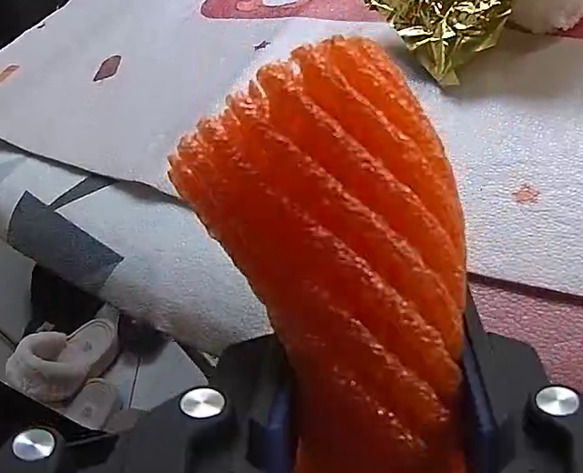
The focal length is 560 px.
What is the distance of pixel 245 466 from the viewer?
0.075 meters

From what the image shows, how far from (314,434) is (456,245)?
0.140 ft

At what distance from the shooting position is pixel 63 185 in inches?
12.87

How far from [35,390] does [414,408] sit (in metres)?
0.833

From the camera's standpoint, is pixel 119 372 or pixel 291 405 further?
pixel 119 372

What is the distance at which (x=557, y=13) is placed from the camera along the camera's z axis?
0.272 metres

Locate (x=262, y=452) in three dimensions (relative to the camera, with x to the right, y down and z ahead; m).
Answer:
(-0.005, 0.032, 0.078)

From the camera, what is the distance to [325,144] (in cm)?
9.3

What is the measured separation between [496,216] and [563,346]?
63 mm

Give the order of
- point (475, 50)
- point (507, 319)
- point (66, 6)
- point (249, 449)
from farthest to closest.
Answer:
point (66, 6) → point (475, 50) → point (507, 319) → point (249, 449)

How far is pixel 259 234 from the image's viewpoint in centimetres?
9.3

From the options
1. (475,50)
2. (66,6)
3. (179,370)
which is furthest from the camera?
(179,370)

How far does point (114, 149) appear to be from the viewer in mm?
332

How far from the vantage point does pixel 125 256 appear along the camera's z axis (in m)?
0.270

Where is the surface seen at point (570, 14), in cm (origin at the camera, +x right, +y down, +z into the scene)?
(15.7, -12.5, 27.2)

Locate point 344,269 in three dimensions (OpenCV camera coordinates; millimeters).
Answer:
(8, 5, 90)

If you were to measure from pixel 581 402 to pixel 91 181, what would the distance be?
301mm

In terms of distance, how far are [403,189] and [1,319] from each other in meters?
0.948

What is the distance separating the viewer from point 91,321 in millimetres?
915

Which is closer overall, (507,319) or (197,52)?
(507,319)

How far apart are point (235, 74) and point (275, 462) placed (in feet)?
1.009

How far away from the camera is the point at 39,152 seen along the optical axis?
35.9cm

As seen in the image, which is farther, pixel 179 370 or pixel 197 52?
pixel 179 370
